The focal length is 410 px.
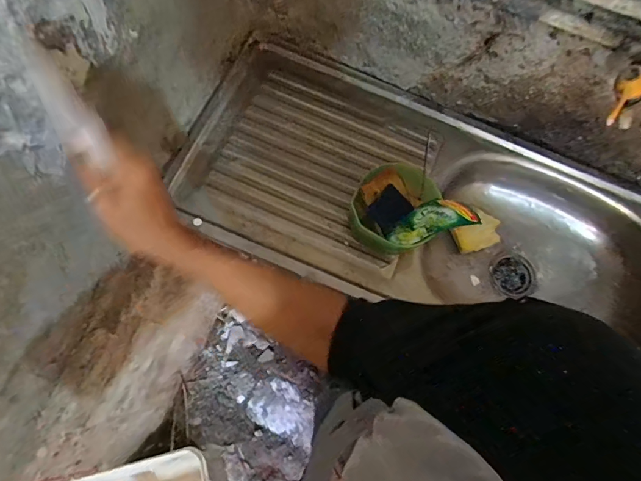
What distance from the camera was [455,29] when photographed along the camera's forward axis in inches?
27.62

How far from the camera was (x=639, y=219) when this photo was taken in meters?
0.826

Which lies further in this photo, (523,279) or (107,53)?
(523,279)

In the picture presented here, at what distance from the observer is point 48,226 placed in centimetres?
56.9

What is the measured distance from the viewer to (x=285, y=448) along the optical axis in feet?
4.591

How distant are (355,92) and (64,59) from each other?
0.535m

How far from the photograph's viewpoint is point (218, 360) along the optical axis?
145.5 centimetres

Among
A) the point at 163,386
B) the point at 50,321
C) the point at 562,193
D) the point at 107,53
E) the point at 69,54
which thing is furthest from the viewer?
the point at 163,386

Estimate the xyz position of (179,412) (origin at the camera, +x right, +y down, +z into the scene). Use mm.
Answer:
(-479, 584, 1383)

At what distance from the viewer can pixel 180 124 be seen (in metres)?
0.788

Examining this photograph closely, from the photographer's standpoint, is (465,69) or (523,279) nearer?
(465,69)

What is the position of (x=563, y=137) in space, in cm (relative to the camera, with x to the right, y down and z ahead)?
(49.3, -21.0, 81.5)

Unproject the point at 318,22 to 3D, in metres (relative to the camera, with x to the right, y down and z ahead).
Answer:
(-0.005, -0.438, 0.813)

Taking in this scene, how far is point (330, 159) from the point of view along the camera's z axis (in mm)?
800

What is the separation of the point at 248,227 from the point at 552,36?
596 mm

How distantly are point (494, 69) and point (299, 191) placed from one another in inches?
16.73

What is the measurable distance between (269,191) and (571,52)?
0.559 meters

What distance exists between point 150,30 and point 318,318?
1.616ft

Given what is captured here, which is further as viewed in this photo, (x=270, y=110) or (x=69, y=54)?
(x=270, y=110)

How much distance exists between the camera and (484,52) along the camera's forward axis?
2.362 feet

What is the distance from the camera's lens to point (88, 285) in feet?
2.460

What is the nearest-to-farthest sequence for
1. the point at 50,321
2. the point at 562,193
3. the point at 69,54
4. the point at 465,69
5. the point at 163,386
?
the point at 69,54, the point at 50,321, the point at 465,69, the point at 562,193, the point at 163,386

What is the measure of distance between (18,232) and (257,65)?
0.531 metres
